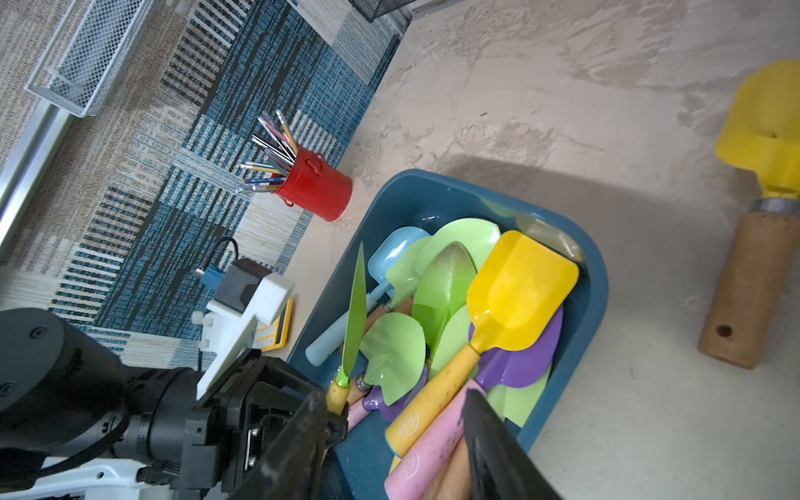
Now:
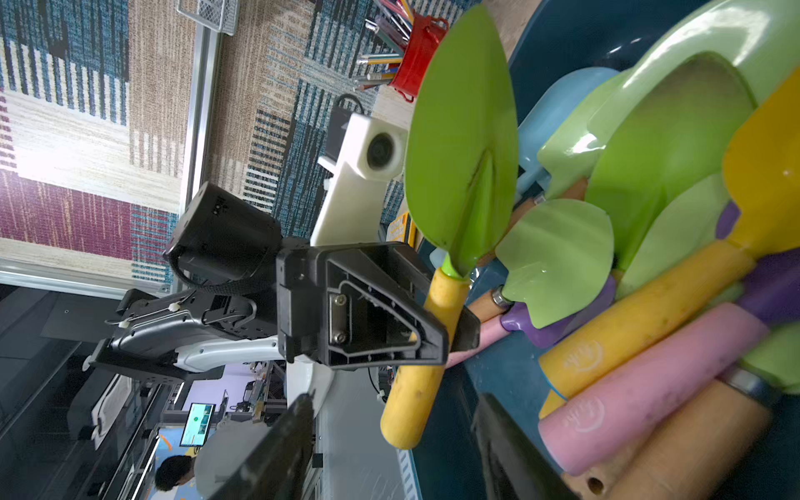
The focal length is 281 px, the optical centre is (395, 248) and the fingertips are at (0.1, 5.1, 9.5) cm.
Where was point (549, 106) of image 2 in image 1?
[391, 246]
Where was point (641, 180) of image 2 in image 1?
[437, 303]
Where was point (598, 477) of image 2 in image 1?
out of view
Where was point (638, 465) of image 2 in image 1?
[440, 492]
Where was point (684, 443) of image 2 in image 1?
[458, 468]
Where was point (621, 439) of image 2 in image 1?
[429, 477]
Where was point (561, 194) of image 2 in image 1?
[399, 305]
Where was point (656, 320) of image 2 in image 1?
[443, 393]
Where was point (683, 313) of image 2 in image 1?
[455, 387]
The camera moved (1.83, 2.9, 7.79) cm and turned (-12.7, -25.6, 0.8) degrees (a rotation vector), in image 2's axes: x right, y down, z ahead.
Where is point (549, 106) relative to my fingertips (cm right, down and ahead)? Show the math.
In image 1: (391, 246)
Lens distortion: small, but non-square pixels can throw off triangulation
Estimated depth ≈ 22.7 cm
Right of the camera ≈ 12.5 cm
Down from the camera ≈ -10.7 cm
From the fingertips = (right, down, depth) - fingertips = (12.5, -10.7, 22.7) - (0.1, 5.1, 9.5) = (12.4, -15.8, 13.2) cm
Is that point where the fingertips would close? no
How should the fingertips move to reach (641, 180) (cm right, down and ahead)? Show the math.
In image 1: (437, 303)
Lens distortion: small, but non-square pixels can throw off triangulation
Estimated depth ≈ 17.2 cm
Right of the camera ≈ 15.2 cm
Down from the camera ≈ -3.9 cm
From the fingertips = (right, down, depth) - fingertips = (15.2, -3.9, 17.2) - (0.1, 5.1, 9.5) = (15.1, -9.0, 7.7) cm
Is that point where the fingertips would close? no
